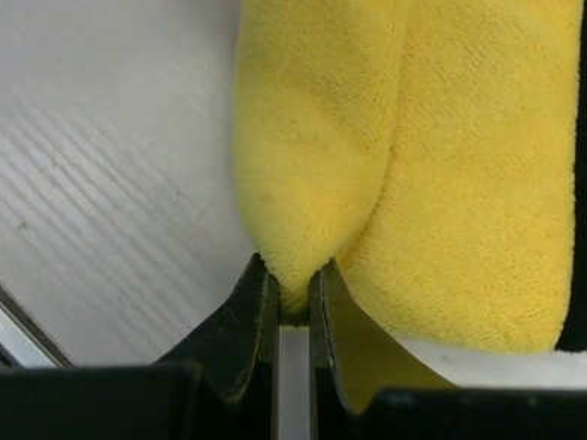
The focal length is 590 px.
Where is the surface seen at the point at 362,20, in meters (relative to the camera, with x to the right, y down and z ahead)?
(0.016, -0.046, 0.133)

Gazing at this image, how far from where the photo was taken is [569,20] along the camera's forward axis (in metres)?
0.149

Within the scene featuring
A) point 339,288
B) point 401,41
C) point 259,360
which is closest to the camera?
point 259,360

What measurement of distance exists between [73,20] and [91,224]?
0.188 ft

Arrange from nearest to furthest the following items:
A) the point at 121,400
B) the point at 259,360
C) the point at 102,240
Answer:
the point at 121,400, the point at 259,360, the point at 102,240

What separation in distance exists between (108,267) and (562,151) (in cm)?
12.4

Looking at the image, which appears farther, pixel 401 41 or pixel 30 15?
pixel 30 15

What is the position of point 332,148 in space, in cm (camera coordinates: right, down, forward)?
(0.9, -1.6, 13.4)

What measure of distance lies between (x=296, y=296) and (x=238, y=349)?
44 millimetres

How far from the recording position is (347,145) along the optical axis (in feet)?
0.444

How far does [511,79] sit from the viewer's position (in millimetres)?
146

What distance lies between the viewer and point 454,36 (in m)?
0.146

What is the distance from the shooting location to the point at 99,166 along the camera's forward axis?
0.528 ft

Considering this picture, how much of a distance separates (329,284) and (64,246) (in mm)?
81

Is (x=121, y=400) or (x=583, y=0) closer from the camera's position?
(x=121, y=400)

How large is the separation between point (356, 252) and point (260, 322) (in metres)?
0.053

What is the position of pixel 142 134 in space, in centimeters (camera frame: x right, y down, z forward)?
(-4.1, -2.3, 16.1)

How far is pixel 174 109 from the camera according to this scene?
0.528 feet

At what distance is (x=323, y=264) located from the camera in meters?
0.133

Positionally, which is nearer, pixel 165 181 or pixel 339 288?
pixel 339 288

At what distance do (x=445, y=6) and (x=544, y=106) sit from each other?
0.036 m

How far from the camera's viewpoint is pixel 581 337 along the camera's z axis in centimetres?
15.8

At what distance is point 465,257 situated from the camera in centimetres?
14.4
